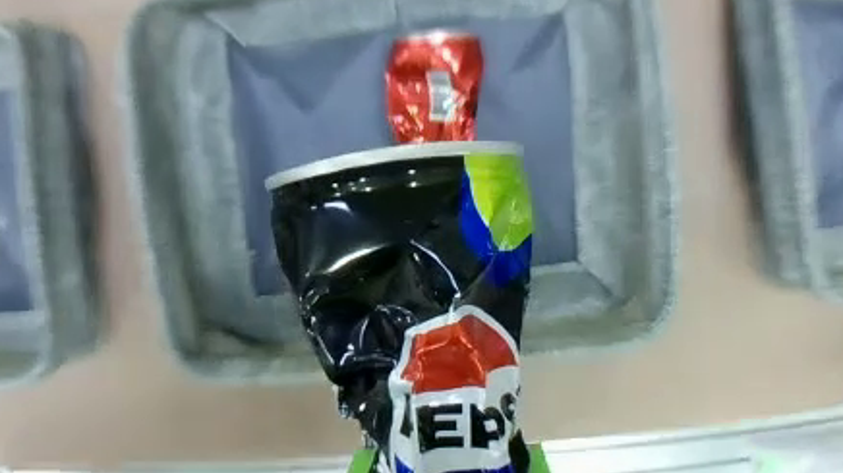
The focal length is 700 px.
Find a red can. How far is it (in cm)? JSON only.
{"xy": [432, 64], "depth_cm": 36.5}
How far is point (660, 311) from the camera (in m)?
0.364
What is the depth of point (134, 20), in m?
0.328
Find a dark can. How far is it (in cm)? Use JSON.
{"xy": [403, 242], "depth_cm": 12.3}
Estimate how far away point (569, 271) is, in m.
0.428
